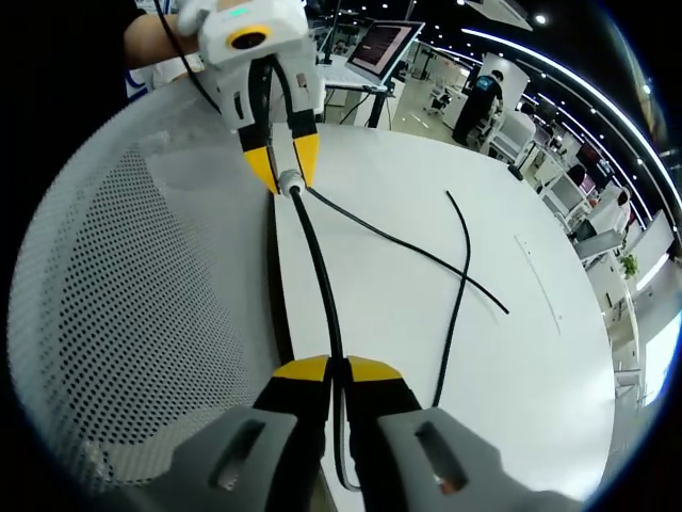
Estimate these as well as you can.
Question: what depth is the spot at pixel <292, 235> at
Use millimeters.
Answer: 317 mm

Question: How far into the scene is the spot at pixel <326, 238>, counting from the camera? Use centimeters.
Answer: 33 cm

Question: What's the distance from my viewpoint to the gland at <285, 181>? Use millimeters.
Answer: 167 mm

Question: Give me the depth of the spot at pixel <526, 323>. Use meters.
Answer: 0.31 m

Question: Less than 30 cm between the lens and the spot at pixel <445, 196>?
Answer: no

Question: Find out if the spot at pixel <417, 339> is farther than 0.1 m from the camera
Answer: yes

